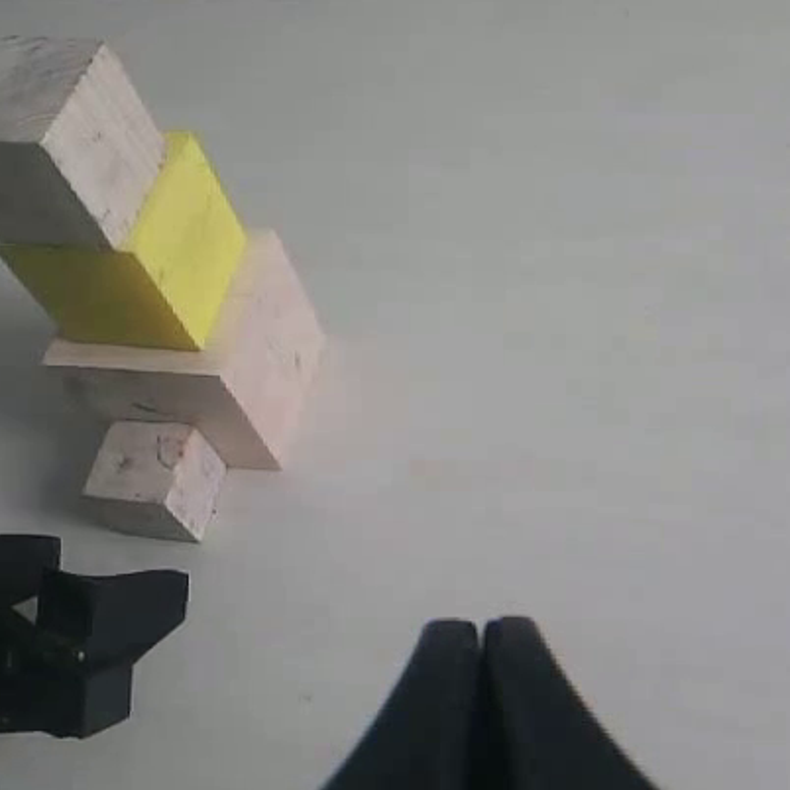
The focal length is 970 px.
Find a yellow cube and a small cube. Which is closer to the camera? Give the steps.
Yellow cube: pixel (146, 293), depth ≈ 35.9 cm
Small cube: pixel (154, 480), depth ≈ 41.4 cm
Depths: 35.9 < 41.4
Closer to the camera: yellow cube
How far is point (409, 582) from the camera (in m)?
0.407
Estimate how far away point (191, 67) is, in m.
0.628
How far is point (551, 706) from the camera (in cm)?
9.3
